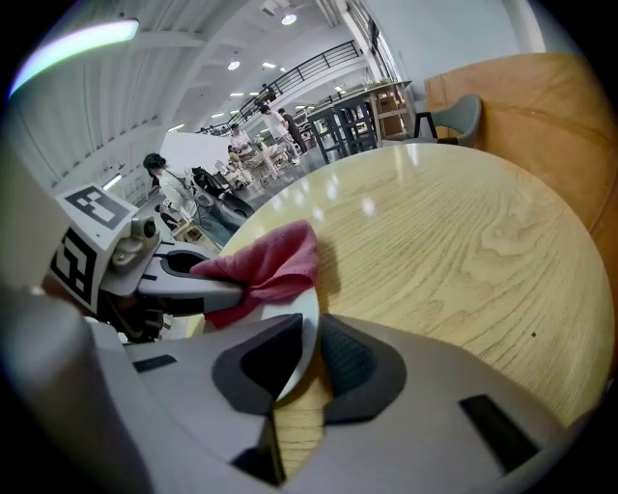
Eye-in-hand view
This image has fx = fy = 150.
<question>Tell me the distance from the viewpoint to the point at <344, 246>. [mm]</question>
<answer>Around 156 mm.</answer>
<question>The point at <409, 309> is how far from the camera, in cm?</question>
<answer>Around 8.6 cm.</answer>
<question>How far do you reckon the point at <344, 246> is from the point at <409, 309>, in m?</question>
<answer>Around 0.089 m.</answer>
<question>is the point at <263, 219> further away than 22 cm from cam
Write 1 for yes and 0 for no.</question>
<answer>1</answer>
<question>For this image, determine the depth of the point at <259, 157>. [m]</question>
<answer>Around 2.717 m.</answer>
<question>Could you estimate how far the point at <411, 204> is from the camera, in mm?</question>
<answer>Around 151 mm.</answer>
